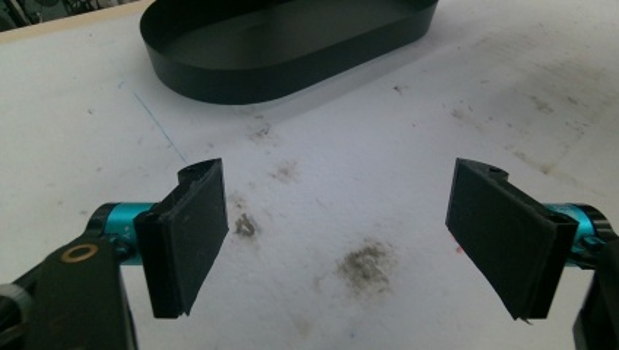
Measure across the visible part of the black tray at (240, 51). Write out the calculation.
Physical size ≈ 20.0 cm
Opposite edges: (148, 51), (387, 51)
Size in the image = 387 - 148 = 239 px
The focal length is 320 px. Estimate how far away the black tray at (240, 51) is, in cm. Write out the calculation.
Distance from the camera = focal length · physical size / size in the image = 320 · 20.0 / 239 = 26.8 cm
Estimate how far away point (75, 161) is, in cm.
19.7
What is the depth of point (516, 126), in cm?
23.9
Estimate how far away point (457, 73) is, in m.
0.28
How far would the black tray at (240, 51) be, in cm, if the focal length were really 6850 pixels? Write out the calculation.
Distance from the camera = focal length · physical size / size in the image = 6850 · 20.0 / 239 = 573.2 cm
